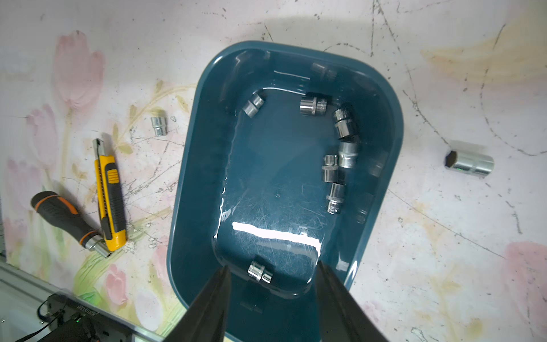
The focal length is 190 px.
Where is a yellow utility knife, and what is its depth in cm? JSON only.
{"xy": [109, 195], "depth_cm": 28.0}
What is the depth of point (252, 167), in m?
0.226
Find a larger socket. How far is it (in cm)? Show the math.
Position in the image: (469, 162)
Endpoints: (466, 173), (472, 151)
Size in the image = √((472 − 466)² + (173 − 151)²) = 23 px
True size ≈ 1.8 cm
Depth = focal length × true size ÷ size in the image = 190 × 1.8 ÷ 23 = 14.9 cm
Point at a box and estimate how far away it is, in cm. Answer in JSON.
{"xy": [189, 165], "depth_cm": 18.0}
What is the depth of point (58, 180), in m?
0.336
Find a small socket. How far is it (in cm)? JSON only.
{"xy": [158, 125], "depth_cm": 24.9}
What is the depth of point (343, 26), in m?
0.189
